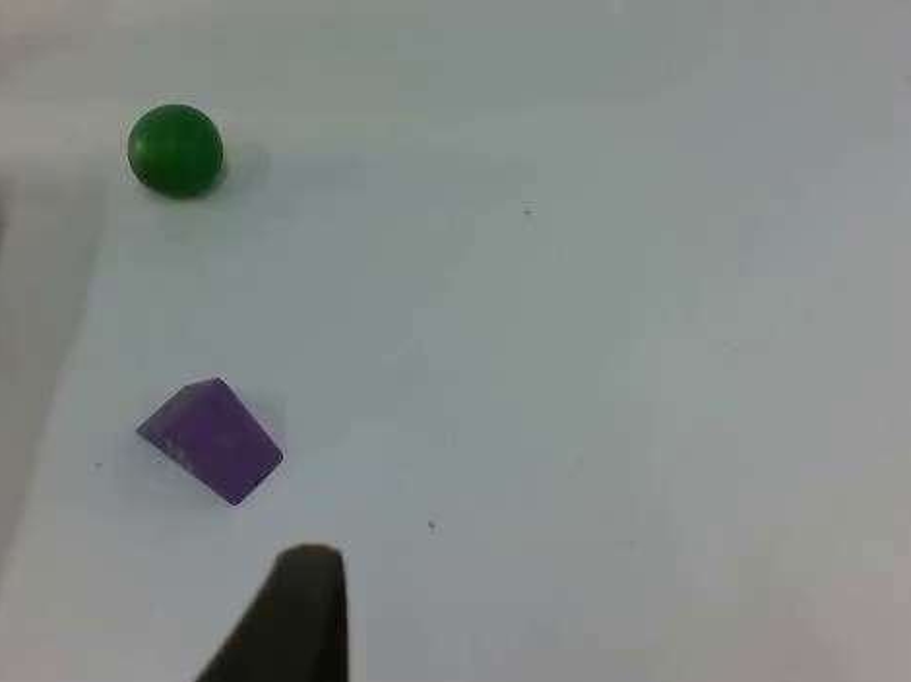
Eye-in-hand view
**Question:** In the real world, how wide is the green ball at (175, 152) (metres)?
**Answer:** 0.044 m.

**Question:** Give me the width of the block at (206, 431), please. I need it in metres.
**Answer:** 0.032 m.

**Question:** Not the pixel distance, the real one: how far is the block at (206, 431) from the green ball at (175, 152) (metres)?
**Answer:** 0.160 m.

**Question:** Looking at this photo, what's the depth of the green ball at (175, 152) (metres)?
**Answer:** 0.558 m.

**Question:** The block at (206, 431) is how far from the camera (metres)?
**Answer:** 0.459 m.

